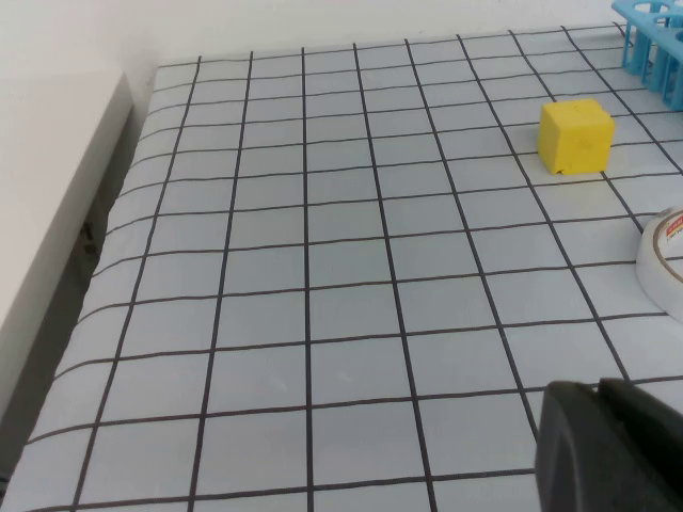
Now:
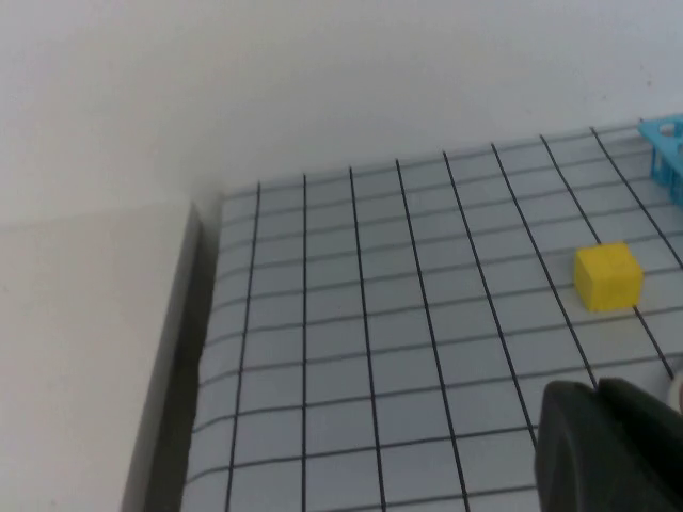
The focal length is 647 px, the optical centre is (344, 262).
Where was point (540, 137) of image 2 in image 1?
[508, 30]
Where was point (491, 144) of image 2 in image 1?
[456, 34]
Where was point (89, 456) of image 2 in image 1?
out of view
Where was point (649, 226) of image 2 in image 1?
[619, 106]
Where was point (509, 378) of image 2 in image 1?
[462, 230]
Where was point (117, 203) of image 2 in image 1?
[37, 67]
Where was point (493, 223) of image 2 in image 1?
[454, 99]
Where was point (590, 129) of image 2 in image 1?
[561, 27]
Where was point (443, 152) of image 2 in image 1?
[405, 39]
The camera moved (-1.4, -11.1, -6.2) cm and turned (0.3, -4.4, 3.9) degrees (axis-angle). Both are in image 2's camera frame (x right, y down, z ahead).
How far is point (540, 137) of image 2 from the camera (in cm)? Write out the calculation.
In image 1: (508, 30)
Lens distortion: small
Corrected for the turn = (508, 30) rotated by (-0.3, 4.4, -3.9) degrees = (545, 16)
Disparity in y = 16 − 137 = -121 px
Pixels from centre = 16 − 262 = -246 px
Depth = (focal length × move down − pixels from centre × move ahead) / disparity = (647 × (-11.1) − (-246) × (-6.2)) / (-121) = (-7181.7 − 1525.2) / (-121) = -8706.9 / (-121) = 72.0 cm
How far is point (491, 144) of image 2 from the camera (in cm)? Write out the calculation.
In image 1: (456, 34)
Lens distortion: small
Corrected for the turn = (456, 34) rotated by (-0.3, 4.4, -3.9) degrees = (492, 25)
Disparity in y = 25 − 144 = -119 px
Pixels from centre = 25 − 262 = -237 px
Depth = (focal length × move down − pixels from centre × move ahead) / disparity = (647 × (-11.1) − (-237) × (-6.2)) / (-119) = (-7181.7 − 1469.4) / (-119) = -8651.1 / (-119) = 72.7 cm
